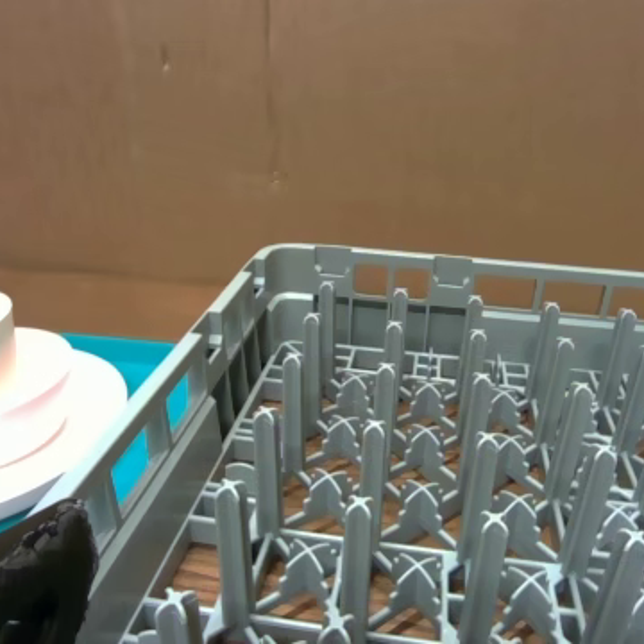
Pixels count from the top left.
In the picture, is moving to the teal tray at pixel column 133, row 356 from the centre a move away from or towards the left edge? Towards.
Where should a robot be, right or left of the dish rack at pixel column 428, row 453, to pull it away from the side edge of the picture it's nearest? Left.
